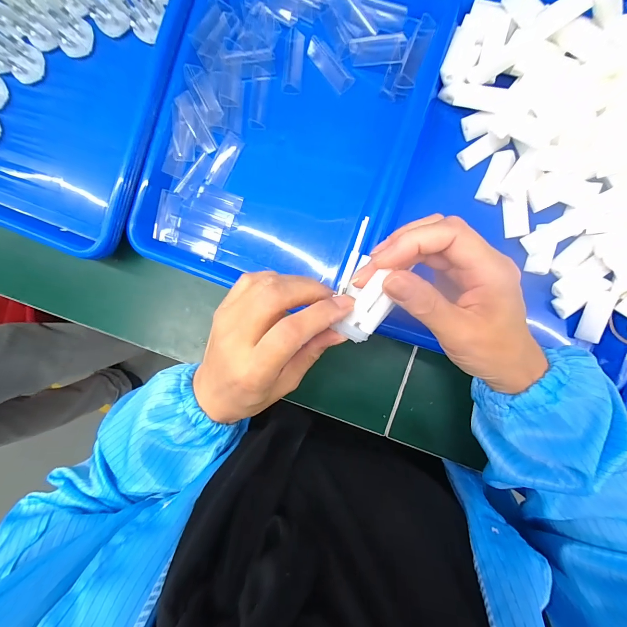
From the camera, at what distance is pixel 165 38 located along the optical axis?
0.304 meters

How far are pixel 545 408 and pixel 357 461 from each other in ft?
0.441

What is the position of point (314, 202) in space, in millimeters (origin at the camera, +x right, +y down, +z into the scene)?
(1, -120, 333)

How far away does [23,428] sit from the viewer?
843 millimetres

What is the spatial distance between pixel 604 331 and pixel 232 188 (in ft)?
1.266

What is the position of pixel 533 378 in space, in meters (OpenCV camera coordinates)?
(0.143, 0.042, 0.200)

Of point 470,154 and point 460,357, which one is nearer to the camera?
point 460,357

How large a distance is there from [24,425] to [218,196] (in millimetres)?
955

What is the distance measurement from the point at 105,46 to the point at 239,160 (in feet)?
0.630

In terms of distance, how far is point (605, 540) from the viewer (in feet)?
0.699

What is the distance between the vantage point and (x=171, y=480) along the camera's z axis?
0.772ft

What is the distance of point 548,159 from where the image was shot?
273mm

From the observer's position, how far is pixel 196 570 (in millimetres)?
142

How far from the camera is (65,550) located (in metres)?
0.186

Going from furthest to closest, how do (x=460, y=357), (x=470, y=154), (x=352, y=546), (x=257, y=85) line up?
(x=257, y=85), (x=470, y=154), (x=460, y=357), (x=352, y=546)

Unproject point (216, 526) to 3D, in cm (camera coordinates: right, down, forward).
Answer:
(-5.1, 11.1, 16.1)

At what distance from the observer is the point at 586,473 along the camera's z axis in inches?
7.30

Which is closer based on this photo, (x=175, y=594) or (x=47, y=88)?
(x=175, y=594)

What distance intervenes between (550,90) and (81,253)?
467 mm

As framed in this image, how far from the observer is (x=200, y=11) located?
311mm

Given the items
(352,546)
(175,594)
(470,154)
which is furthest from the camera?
(470,154)

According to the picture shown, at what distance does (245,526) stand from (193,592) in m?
0.035
